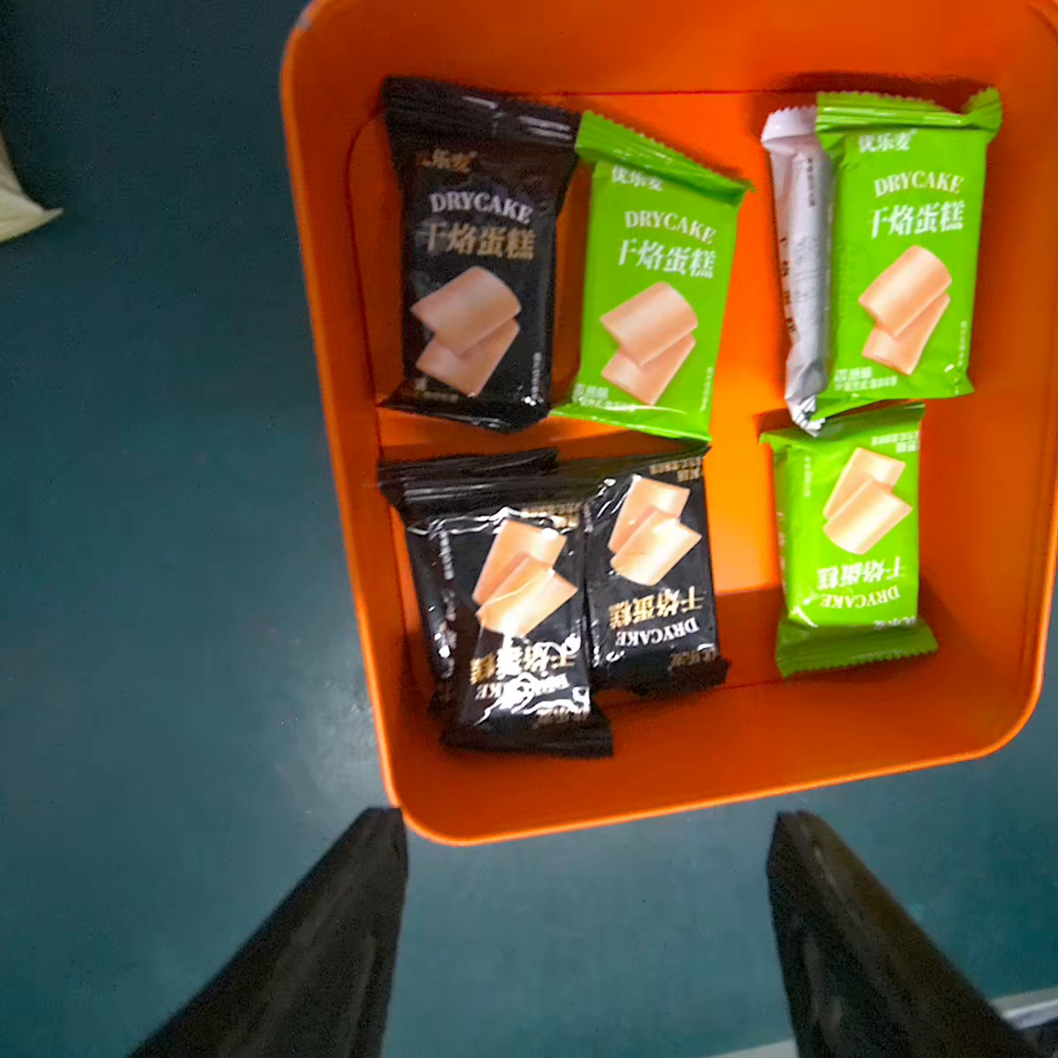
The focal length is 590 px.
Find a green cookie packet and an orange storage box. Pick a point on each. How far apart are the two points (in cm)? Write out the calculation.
Green cookie packet: pixel (666, 211), depth: about 16.7 cm
Orange storage box: pixel (690, 68), depth: about 15.7 cm
Gap in the image plane: about 3.1 cm
Depth gap = 16.7 - 15.7 = 1.0 cm
Distance = sqrt(gap in the image plane^2 + depth gap^2) = sqrt(3.1^2 + 1.0^2) = 3.3 cm
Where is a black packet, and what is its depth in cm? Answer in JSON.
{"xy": [485, 152], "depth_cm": 16.0}
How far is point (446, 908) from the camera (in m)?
0.221
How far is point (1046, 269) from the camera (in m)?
0.152
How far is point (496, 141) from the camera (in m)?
0.161
